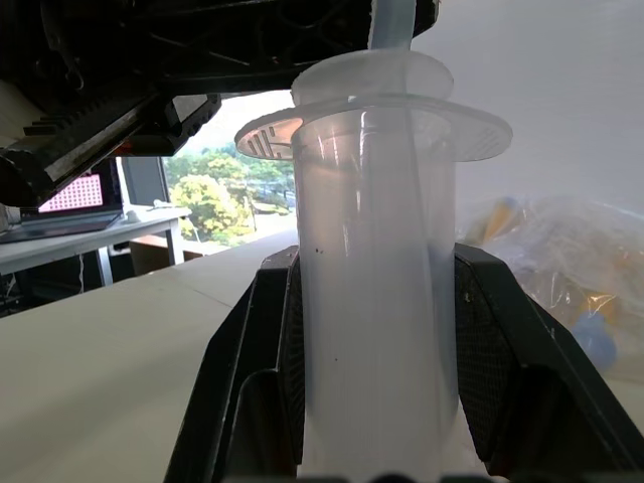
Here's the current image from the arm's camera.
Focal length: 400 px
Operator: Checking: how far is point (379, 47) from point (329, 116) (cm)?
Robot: 1.8
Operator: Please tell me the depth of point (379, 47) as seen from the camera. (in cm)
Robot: 8.0
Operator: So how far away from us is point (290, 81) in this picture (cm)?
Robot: 9.2
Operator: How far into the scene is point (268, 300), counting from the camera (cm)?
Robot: 7.4
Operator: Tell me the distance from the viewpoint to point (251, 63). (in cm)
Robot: 9.2
